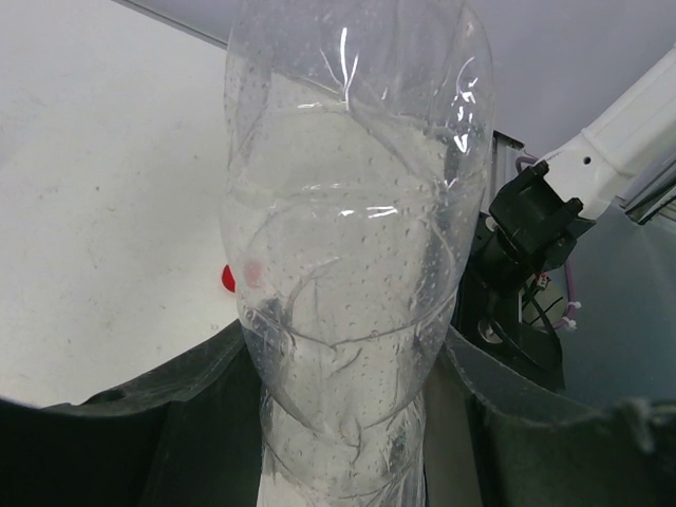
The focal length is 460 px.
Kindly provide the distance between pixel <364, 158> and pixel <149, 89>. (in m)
0.546
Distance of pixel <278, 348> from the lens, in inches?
4.1
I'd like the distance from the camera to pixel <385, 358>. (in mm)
104
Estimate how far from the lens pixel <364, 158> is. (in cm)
9.9
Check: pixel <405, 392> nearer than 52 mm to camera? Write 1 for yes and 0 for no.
0
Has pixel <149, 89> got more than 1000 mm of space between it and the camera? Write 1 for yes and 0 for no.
0
